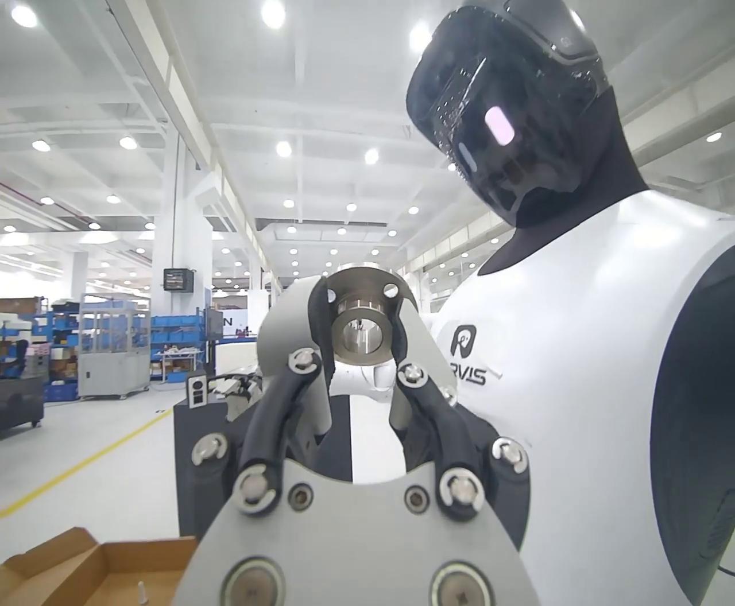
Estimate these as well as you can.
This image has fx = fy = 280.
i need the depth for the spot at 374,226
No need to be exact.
7.7 m
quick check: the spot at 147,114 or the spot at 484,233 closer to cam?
the spot at 147,114
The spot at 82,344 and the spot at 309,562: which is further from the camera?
the spot at 82,344
